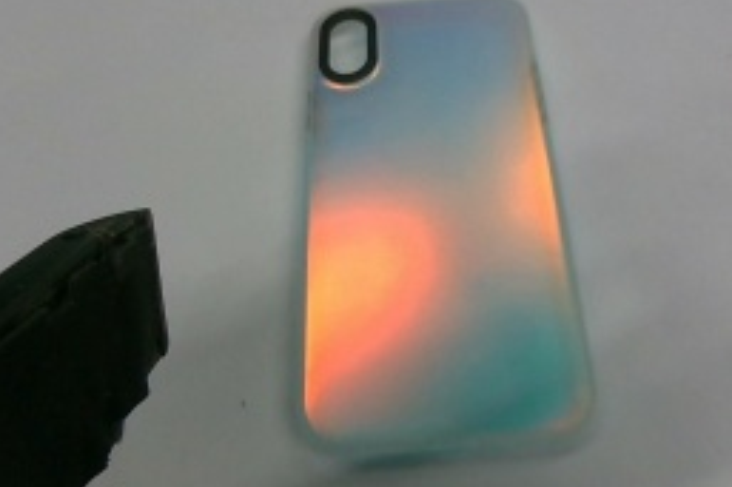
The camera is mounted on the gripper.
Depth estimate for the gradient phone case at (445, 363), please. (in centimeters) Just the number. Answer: 17
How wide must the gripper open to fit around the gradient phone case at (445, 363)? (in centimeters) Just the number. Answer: 7
